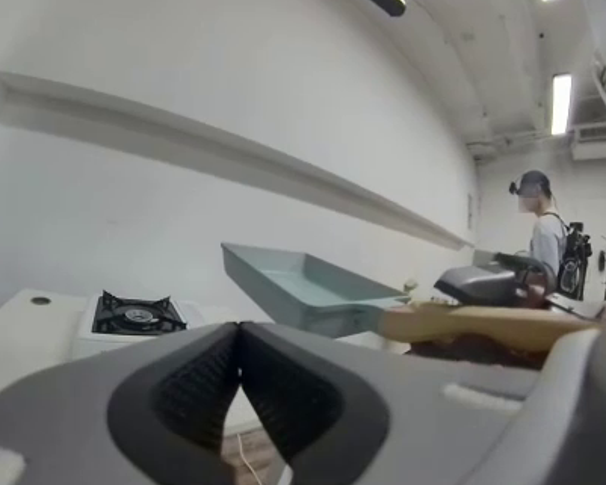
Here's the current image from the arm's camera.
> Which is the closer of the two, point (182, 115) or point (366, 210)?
Point (182, 115)
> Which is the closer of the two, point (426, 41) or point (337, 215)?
Point (337, 215)
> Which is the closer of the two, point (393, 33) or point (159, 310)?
Point (159, 310)
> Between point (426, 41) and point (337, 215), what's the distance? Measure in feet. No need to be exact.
7 ft
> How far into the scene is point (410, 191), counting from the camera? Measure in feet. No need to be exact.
6 ft
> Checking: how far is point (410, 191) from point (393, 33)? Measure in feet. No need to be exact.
5 ft
